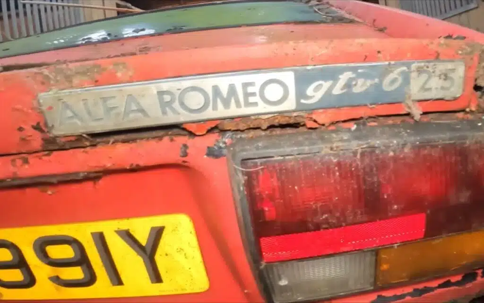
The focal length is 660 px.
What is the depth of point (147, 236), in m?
0.591
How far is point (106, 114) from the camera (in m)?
0.553
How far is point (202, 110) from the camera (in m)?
0.554
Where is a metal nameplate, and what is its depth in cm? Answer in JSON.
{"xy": [247, 95], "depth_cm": 55.2}
